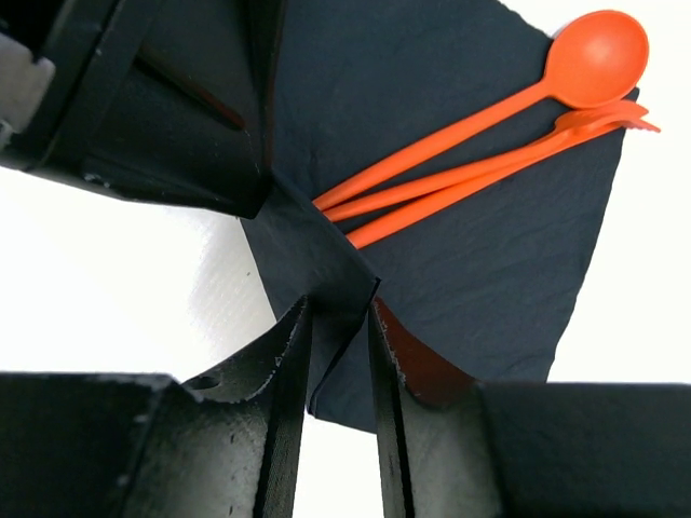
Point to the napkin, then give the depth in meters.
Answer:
(486, 269), 0.193 meters

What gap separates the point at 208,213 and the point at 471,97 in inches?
4.92

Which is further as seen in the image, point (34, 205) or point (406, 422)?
point (34, 205)

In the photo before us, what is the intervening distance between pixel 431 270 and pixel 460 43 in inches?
4.01

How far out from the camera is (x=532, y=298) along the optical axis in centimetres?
19.9

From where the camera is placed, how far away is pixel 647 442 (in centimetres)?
3.2

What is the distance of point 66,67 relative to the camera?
0.05m

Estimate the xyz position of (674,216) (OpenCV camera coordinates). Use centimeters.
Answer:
(17.0, -2.2, 21.7)

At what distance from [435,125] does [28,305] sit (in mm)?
177

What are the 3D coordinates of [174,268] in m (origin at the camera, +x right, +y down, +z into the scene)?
(-0.068, 0.004, 0.165)

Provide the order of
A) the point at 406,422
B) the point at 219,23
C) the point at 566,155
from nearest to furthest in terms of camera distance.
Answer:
1. the point at 406,422
2. the point at 219,23
3. the point at 566,155

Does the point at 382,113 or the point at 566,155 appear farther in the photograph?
the point at 566,155

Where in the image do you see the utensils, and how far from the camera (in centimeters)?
[477,121], 18.6 centimeters

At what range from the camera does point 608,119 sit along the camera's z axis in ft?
0.60

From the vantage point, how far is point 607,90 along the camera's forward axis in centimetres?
19.7

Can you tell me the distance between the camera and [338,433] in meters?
0.18

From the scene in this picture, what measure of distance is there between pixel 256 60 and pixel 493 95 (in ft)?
0.42

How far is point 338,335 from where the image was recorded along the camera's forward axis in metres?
0.15

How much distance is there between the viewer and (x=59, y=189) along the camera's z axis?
0.15m
